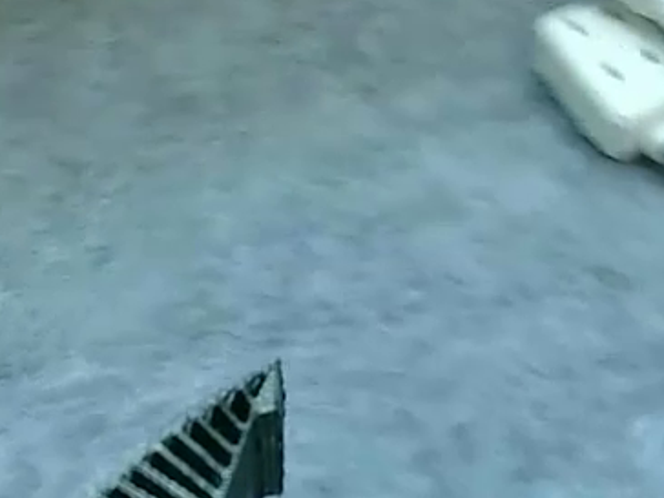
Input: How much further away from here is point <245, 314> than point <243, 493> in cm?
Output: 13.2cm.
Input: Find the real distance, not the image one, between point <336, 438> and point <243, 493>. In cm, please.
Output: 10.6cm.
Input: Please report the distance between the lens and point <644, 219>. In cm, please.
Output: 22.9cm.
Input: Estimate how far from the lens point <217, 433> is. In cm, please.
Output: 11.2cm.
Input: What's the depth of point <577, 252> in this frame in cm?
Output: 22.7cm.
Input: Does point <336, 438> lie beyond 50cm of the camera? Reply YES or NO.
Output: NO.
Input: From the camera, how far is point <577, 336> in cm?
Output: 21.3cm.
